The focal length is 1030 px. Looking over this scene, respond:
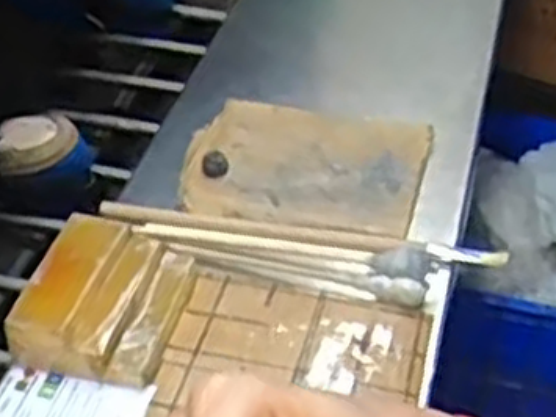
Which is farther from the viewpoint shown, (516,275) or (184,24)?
(516,275)

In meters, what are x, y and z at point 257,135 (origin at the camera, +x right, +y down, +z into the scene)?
(-0.015, -0.055, 0.774)

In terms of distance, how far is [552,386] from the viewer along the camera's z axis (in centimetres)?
139.9

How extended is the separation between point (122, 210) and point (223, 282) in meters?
0.10

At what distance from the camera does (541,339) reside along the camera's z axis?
4.429 feet

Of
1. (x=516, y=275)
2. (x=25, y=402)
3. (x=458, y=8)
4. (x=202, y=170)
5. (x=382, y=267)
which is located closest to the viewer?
(x=25, y=402)

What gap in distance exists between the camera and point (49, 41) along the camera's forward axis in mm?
1005

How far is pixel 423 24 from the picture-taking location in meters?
1.04

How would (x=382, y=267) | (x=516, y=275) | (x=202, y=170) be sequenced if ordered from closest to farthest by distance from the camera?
(x=382, y=267)
(x=202, y=170)
(x=516, y=275)

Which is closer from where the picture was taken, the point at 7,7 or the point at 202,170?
the point at 202,170

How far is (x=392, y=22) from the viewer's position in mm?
1036

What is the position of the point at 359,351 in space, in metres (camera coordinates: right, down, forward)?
(0.048, 0.084, 0.610)

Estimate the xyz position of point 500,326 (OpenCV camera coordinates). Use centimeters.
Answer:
(29.2, 15.5, 135.5)

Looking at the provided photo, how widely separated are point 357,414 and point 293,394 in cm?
1.8

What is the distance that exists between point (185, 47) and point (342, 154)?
0.873 ft

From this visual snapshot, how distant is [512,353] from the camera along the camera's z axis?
4.534 ft

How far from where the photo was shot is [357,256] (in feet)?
2.21

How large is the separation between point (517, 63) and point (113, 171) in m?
0.89

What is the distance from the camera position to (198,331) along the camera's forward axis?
24.61 inches

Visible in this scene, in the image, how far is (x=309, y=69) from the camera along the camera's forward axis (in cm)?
92.2

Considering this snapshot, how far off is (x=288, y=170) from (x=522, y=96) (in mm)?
922

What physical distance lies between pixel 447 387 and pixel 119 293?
36.52 inches

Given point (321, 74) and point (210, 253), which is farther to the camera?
point (321, 74)
